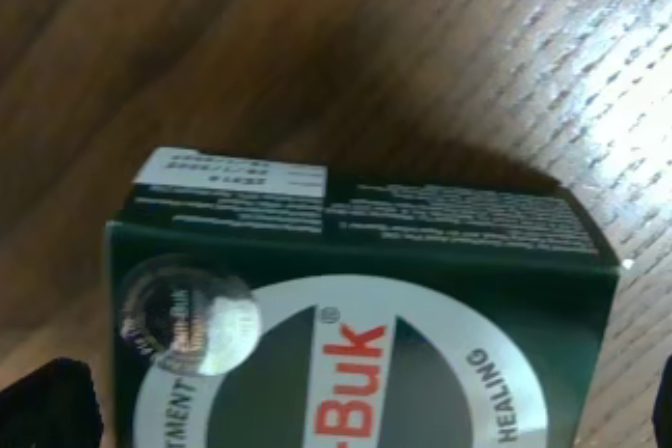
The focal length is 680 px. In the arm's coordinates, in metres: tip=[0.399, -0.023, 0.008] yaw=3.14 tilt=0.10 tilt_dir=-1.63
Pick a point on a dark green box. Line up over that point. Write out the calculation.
Dark green box: at (426, 299)
Spot straight below the gripper: (352, 389)
Offset right in the picture ≈ 0.009 m
Offset up in the picture ≈ 0.019 m
Picture right, in the arm's axes = (cos(yaw), sin(yaw)) = (cos(3.14), sin(3.14)) = (-1.000, 0.002)
Picture up, in the arm's axes = (-sin(yaw), cos(yaw)) = (-0.002, -1.000)
Move = offset right × picture right + offset up × picture up = 0.009 × (-1.000, 0.002) + 0.019 × (-0.002, -1.000) = (-0.009, -0.019) m
Target = tip + move = (0.399, -0.023) + (-0.009, -0.019) = (0.390, -0.042) m
Length of the move = √((-0.009)² + (-0.019)²) = 0.021 m
Lined up to begin with (within 0.02 m)? 0.021 ≥ 0.02, so no
